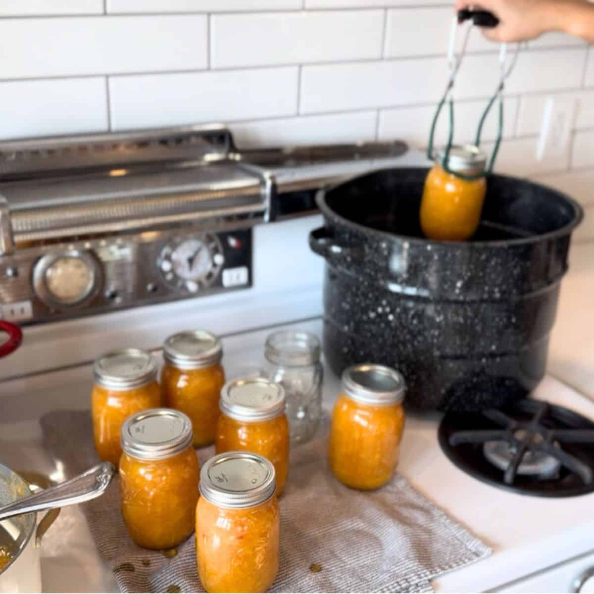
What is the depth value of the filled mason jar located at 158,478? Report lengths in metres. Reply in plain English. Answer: Estimated at 1.27m.
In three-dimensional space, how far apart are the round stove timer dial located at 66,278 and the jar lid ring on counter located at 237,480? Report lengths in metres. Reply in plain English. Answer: About 0.41m, straight-line.
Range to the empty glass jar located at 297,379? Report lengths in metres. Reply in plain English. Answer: About 1.53m from the camera.
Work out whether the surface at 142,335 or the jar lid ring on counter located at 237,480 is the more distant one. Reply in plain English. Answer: The surface at 142,335 is more distant.
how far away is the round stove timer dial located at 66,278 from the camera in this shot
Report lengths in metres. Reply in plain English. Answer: Depth: 1.50m.
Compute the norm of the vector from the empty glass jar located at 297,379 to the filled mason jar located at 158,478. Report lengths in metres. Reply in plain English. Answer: 0.31m or so.
